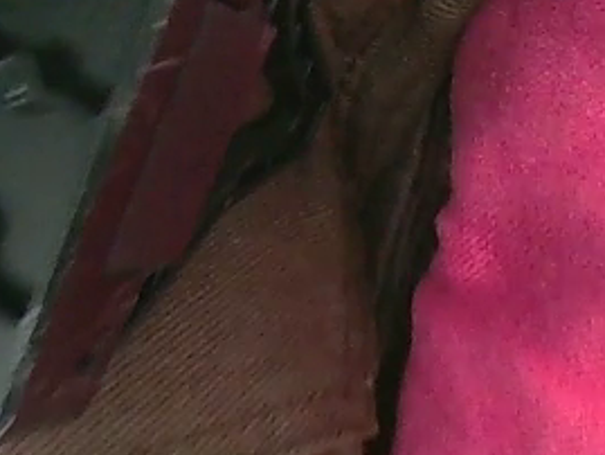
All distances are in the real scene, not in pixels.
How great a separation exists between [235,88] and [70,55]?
0.053ft

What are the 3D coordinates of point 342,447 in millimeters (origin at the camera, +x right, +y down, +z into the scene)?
(6, 34, 135)

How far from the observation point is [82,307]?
83 millimetres

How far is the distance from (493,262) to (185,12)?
0.075 metres

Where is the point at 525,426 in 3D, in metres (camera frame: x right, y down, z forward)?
(0.032, 0.029, 0.123)

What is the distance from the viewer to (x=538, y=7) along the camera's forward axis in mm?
134

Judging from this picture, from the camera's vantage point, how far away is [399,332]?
0.176 m

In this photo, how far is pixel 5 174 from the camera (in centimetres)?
8.1

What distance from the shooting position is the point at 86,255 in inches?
3.15

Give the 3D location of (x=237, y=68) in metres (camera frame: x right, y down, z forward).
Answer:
(-0.006, -0.015, 0.086)

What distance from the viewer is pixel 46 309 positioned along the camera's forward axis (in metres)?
0.080

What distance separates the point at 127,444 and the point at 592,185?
0.072m

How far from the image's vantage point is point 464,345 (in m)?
0.136

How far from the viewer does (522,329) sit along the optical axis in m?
0.129

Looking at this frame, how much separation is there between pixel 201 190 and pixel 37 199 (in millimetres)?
18

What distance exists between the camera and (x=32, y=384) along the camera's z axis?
8.2 centimetres

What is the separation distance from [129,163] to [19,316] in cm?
1.7
